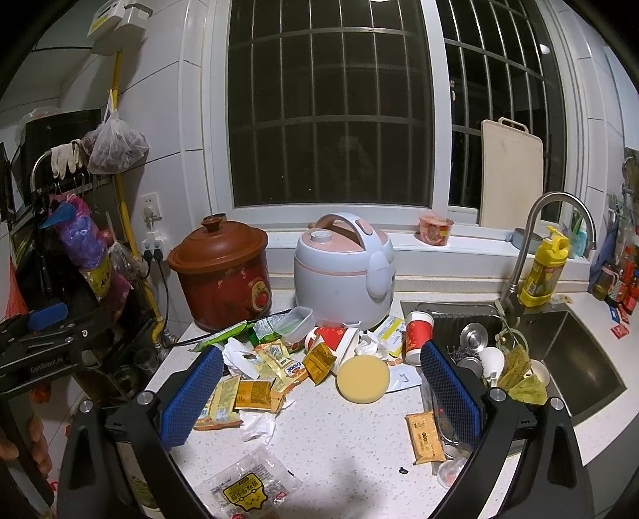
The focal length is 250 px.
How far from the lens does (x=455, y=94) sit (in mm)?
602

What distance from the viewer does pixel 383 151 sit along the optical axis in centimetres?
75.4

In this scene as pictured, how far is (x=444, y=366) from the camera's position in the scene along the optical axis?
3.45 inches

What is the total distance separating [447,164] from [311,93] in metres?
0.513

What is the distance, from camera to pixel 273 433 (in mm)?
309

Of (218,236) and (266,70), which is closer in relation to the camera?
(218,236)

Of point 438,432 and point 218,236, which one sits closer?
point 438,432

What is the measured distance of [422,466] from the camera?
246mm

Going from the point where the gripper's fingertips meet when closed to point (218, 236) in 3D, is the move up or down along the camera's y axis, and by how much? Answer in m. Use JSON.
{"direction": "up", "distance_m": 0.118}

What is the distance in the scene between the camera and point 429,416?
305 millimetres

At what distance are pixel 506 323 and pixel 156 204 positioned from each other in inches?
40.88

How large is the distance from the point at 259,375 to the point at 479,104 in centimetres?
108.4

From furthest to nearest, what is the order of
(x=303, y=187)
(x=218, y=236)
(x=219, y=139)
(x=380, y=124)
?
(x=303, y=187) > (x=380, y=124) > (x=219, y=139) > (x=218, y=236)

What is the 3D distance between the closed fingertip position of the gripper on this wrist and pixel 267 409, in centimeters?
26.7

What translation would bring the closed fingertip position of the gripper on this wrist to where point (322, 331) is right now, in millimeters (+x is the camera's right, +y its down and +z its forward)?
(-1, 63, 313)

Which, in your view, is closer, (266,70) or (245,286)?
(245,286)

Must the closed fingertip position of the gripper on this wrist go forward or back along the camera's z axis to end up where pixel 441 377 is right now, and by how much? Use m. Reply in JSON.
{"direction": "back", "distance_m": 0.042}

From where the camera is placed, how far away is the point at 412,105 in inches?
25.71

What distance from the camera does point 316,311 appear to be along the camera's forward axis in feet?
1.484

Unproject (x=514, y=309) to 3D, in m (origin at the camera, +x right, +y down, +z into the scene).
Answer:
(0.486, 0.082, 0.477)

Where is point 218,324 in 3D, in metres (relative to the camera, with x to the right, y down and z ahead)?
(-0.224, 0.103, 0.495)

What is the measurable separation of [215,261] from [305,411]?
1.013ft

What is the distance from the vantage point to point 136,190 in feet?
1.926

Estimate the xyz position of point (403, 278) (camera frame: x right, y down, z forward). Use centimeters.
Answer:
(21.8, 0.4, 63.5)

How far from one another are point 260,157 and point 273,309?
1.850 feet

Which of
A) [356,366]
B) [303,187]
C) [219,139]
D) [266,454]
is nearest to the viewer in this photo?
[266,454]

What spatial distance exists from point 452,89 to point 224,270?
946mm
